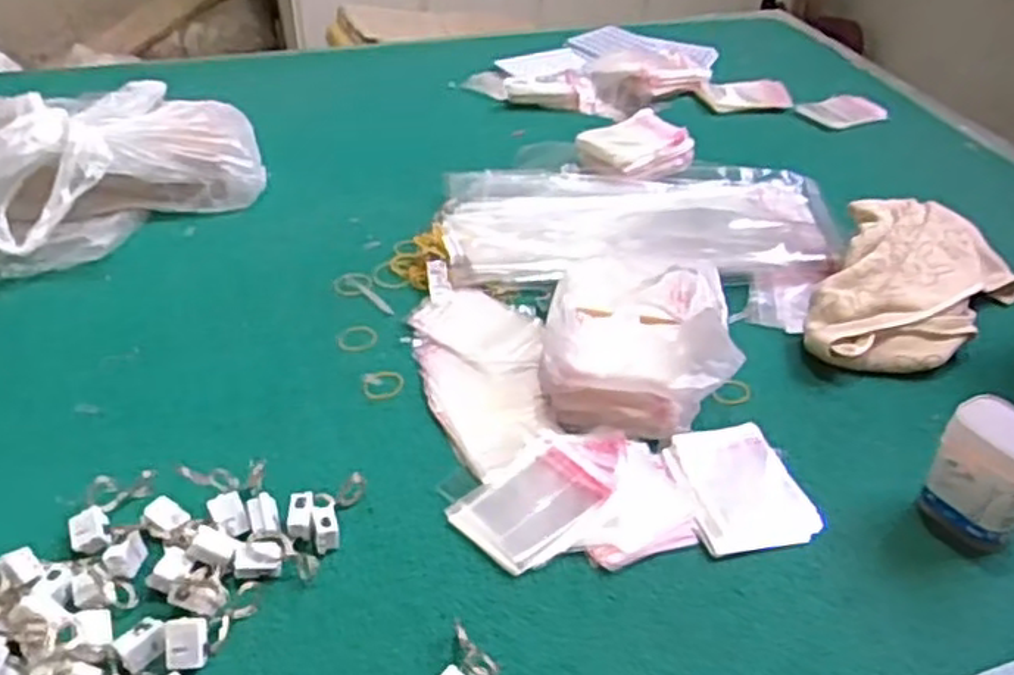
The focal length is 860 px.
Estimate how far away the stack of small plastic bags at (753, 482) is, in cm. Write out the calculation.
Opposite edges: (722, 428), (776, 549)
Real size ≈ 9.3 cm
Apparent size = √((776 - 722)² + (549 - 428)²) = 133 px
Depth = focal length · real size / apparent size = 860 · 9.3 / 133 = 60.1 cm
